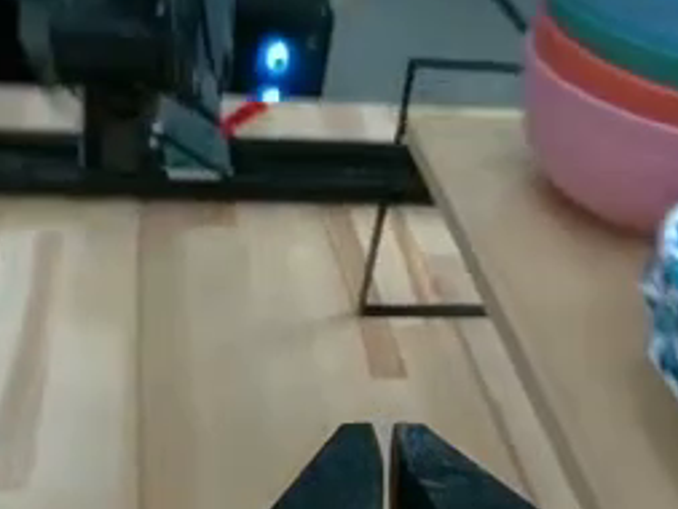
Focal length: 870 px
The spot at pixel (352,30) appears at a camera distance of 343 centimetres.
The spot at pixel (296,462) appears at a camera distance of 48 centimetres.
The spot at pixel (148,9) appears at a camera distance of 60 centimetres.
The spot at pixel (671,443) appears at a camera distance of 31 centimetres.
